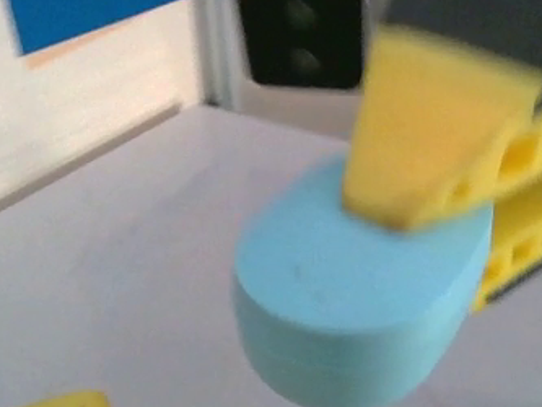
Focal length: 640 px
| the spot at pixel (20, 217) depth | 63.6 centimeters. |
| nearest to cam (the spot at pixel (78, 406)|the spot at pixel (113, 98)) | The spot at pixel (78, 406). |
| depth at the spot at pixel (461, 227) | 11.4 centimeters. |
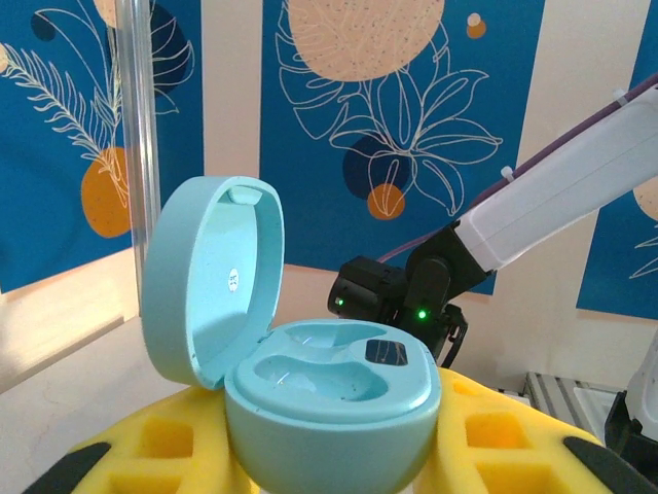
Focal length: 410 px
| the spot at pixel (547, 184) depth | 31.3 centimeters. |
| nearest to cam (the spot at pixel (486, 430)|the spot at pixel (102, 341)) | The spot at pixel (486, 430). |
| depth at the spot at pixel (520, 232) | 32.9 centimeters. |
